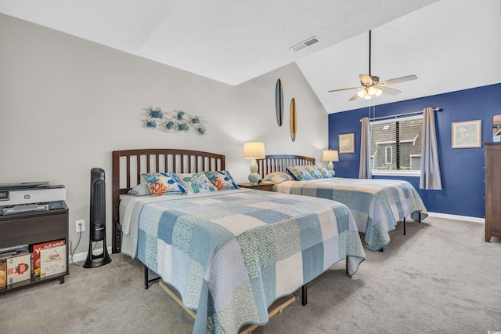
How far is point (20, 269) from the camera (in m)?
1.88
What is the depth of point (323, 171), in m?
4.86
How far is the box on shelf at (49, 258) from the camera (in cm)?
195.5
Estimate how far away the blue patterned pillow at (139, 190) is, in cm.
256.2
